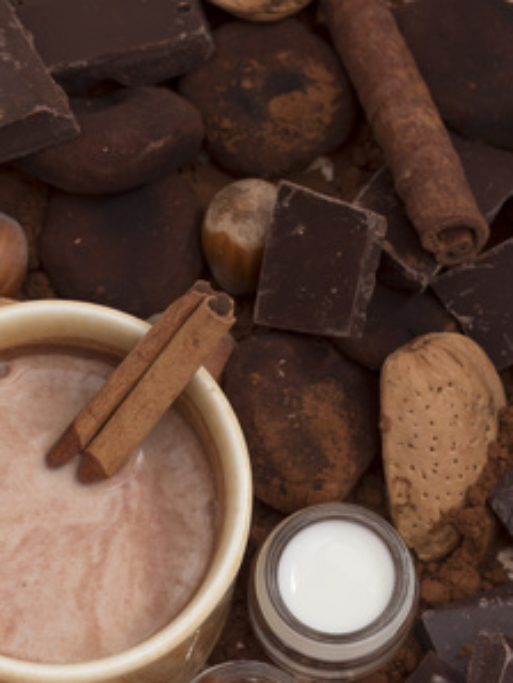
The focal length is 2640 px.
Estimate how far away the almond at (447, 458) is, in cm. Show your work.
Opposite edges: (442, 332), (442, 556)
Actual span ≈ 4.2 cm
Apparent span = 556 − 332 = 224 px
Depth = focal length × actual span / apparent span = 2640 × 4.2 / 224 = 49.5 cm
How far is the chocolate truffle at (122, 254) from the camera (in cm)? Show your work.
Opposite edges: (40, 245), (200, 245)
Actual span ≈ 3.1 cm
Apparent span = 200 − 40 = 160 px
Depth = focal length × actual span / apparent span = 2640 × 3.1 / 160 = 51.1 cm
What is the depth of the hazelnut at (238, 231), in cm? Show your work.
Opposite edges: (256, 179), (229, 294)
Actual span ≈ 2.3 cm
Apparent span = √((256 − 229)² + (294 − 179)²) = 118 px
Depth = focal length × actual span / apparent span = 2640 × 2.3 / 118 = 51.5 cm
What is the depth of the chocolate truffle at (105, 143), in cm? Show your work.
Opposite edges: (19, 163), (203, 124)
Actual span ≈ 3.6 cm
Apparent span = √((203 − 19)² + (163 − 124)²) = 188 px
Depth = focal length × actual span / apparent span = 2640 × 3.6 / 188 = 50.6 cm
